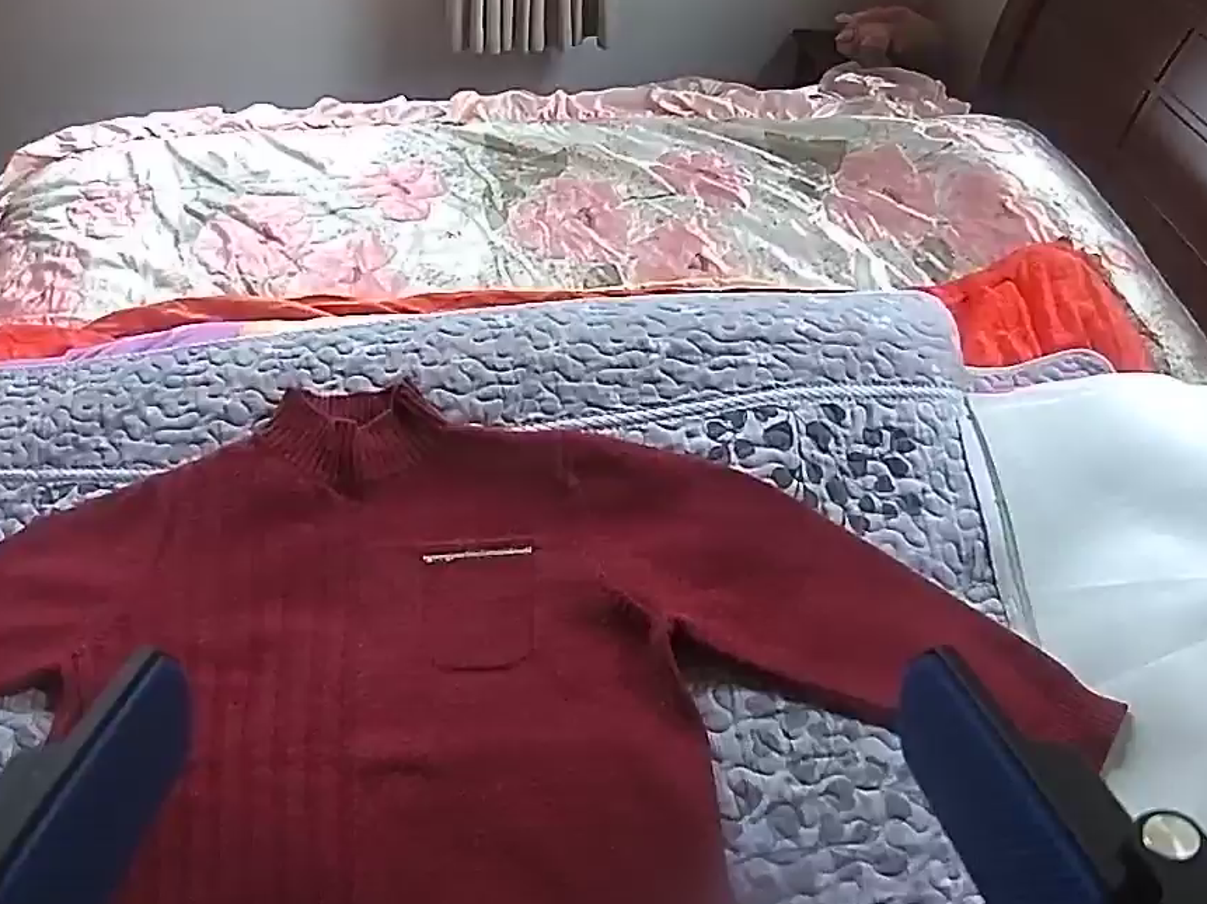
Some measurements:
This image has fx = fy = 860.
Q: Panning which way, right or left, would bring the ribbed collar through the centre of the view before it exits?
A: Left
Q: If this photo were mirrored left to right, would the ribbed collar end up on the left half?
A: No
